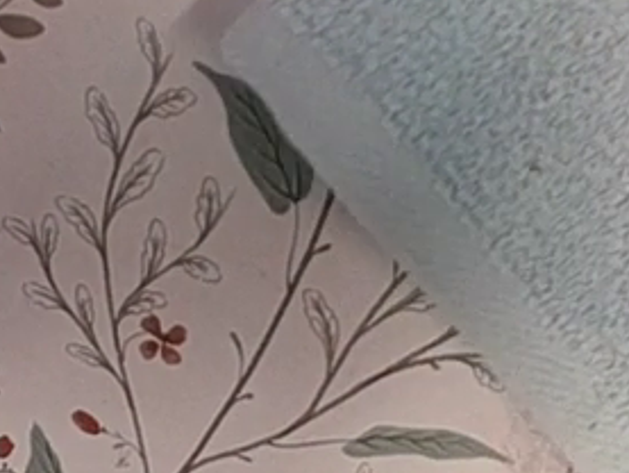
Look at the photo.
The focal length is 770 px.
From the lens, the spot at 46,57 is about 16.4 centimetres away.
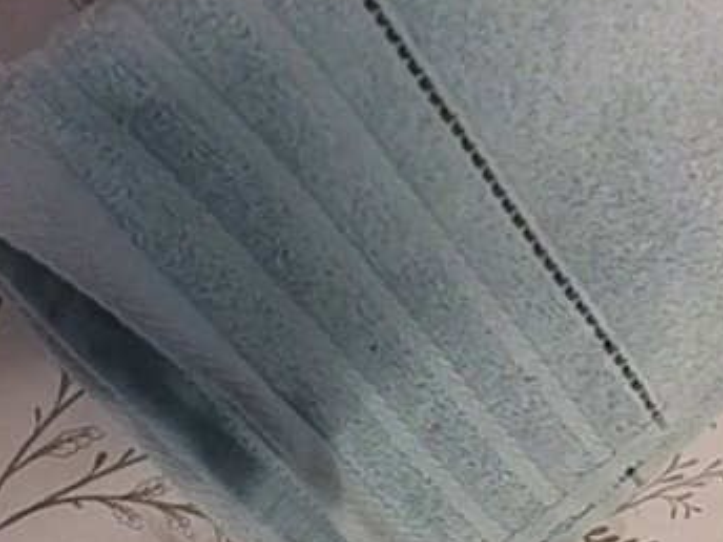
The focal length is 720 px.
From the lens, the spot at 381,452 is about 14.1 centimetres away.
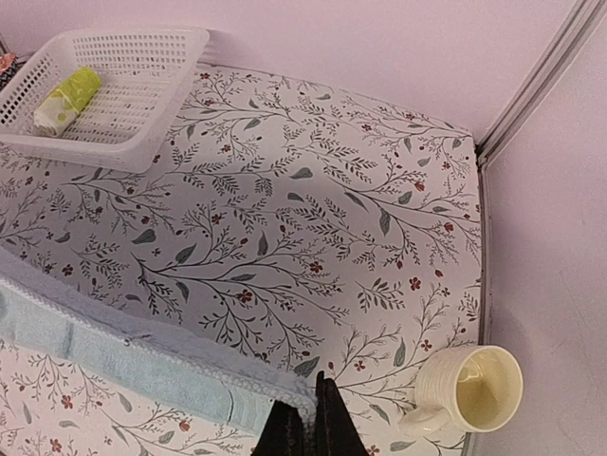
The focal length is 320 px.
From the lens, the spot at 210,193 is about 41.3 centimetres away.
